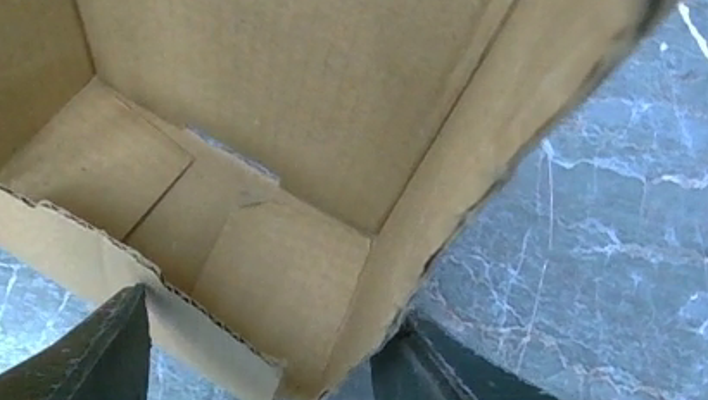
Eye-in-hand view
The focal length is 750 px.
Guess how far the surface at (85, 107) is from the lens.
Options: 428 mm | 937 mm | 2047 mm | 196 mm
196 mm

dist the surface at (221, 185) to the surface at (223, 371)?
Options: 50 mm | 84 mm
50 mm

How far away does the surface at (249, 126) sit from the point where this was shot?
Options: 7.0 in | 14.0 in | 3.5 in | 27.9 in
7.0 in

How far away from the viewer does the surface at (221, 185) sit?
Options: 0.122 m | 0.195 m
0.195 m

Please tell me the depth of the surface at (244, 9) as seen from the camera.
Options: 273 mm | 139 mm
139 mm

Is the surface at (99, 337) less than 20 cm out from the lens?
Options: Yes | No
Yes

